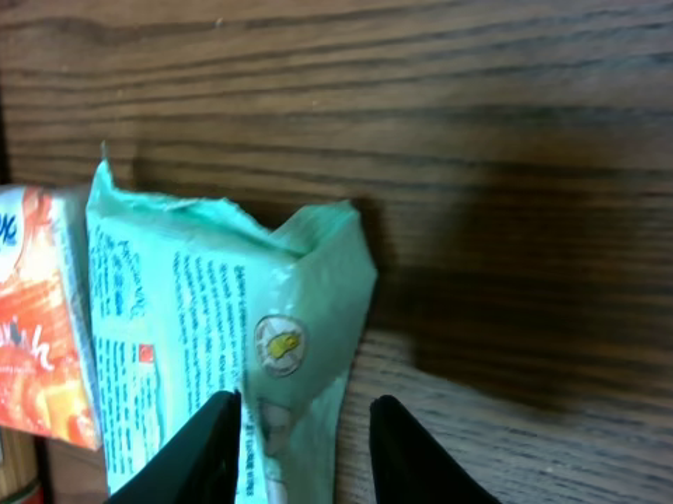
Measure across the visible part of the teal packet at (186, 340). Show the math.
Real size ≈ 6.9 cm
Endpoints: (90, 323), (349, 369)
Apparent size = sqrt((349 - 90)^2 + (369 - 323)^2) = 263 px
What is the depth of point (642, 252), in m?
0.085
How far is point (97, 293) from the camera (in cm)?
11.7
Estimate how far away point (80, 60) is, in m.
0.136
